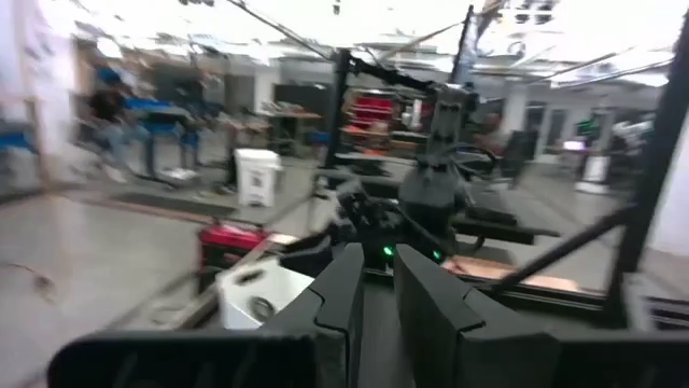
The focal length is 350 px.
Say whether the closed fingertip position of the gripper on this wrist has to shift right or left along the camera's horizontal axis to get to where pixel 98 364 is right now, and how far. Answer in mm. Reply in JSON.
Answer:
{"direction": "left", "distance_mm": 35}

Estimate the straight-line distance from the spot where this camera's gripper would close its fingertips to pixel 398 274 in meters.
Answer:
0.014

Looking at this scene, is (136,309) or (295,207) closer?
(136,309)

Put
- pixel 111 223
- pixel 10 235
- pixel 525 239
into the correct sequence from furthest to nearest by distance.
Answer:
pixel 111 223 → pixel 10 235 → pixel 525 239

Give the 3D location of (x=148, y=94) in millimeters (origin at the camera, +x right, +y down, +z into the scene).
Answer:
(-2439, -1257, 4226)

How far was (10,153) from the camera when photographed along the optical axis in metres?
3.900

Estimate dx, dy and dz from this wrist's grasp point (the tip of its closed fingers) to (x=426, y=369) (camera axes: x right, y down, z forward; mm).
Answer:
(7, 19, -33)

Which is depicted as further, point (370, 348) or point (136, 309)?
point (136, 309)

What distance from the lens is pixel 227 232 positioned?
2.146 m

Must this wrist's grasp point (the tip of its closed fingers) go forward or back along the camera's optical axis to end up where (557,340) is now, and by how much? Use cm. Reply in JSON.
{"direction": "back", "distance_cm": 7.3}

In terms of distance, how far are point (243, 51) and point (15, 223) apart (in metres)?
3.401

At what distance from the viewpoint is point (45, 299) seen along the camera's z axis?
195.0 cm

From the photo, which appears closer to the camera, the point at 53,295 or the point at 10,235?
the point at 53,295

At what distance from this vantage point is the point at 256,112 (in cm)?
512.9

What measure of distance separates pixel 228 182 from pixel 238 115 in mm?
1188

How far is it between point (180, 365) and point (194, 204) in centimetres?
412.9

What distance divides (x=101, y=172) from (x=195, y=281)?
3165 mm

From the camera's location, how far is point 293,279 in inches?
23.59

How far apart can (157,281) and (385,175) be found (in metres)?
1.846

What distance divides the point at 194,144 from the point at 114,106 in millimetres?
985

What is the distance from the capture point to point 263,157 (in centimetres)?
377.5

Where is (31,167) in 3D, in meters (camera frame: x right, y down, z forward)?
(-3.705, -0.347, 4.045)

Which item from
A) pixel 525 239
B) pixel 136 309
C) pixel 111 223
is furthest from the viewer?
pixel 111 223

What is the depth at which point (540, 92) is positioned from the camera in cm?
477.8

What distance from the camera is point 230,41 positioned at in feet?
16.226

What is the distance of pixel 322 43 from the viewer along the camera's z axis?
5.050 metres

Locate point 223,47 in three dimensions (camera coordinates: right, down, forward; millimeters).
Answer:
(-1776, -2132, 4956)
